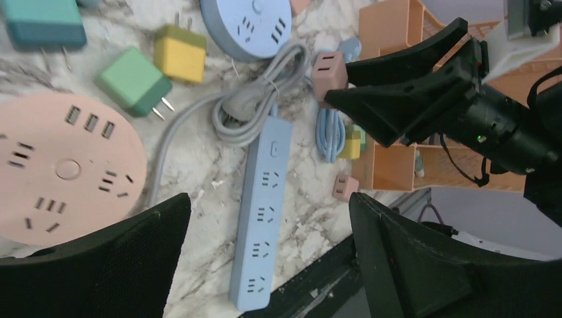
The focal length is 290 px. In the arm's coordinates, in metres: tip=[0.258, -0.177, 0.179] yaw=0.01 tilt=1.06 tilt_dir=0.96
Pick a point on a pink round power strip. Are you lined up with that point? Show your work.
Pink round power strip: at (73, 156)
Where the gripper would land if it went straight down: (142, 172)
Gap right in the image ≈ -0.057 m
Gap up in the image ≈ 0.019 m
Image right, in the arm's axes = (cos(yaw), sin(yaw)) = (cos(0.01), sin(0.01)) = (1.000, 0.010)
Image up, in the arm's axes = (-sin(yaw), cos(yaw)) = (-0.010, 1.000)
Move = gap right × image right + gap up × image up = -0.057 × (1.000, 0.010) + 0.019 × (-0.010, 1.000) = (-0.057, 0.018) m
Target = tip + move = (0.258, -0.177) + (-0.057, 0.018) = (0.201, -0.159) m
Distance to move = √((-0.057)² + 0.018²) = 0.060 m
Lined up (within 0.02 m)? 0.060 ≥ 0.02, so no
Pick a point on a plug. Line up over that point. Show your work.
Plug: at (131, 81)
Where the gripper would land if it went straight down: (142, 172)
Gap right in the image ≈ -0.014 m
Gap up in the image ≈ 0.077 m
Image right, in the arm's axes = (cos(yaw), sin(yaw)) = (cos(0.01), sin(0.01)) = (1.000, 0.010)
Image up, in the arm's axes = (-sin(yaw), cos(yaw)) = (-0.010, 1.000)
Move = gap right × image right + gap up × image up = -0.014 × (1.000, 0.010) + 0.077 × (-0.010, 1.000) = (-0.015, 0.077) m
Target = tip + move = (0.258, -0.177) + (-0.015, 0.077) = (0.243, -0.100) m
Distance to move = √((-0.015)² + 0.077²) = 0.078 m
Lined up already (within 0.02 m)? 0.078 ≥ 0.02, so no
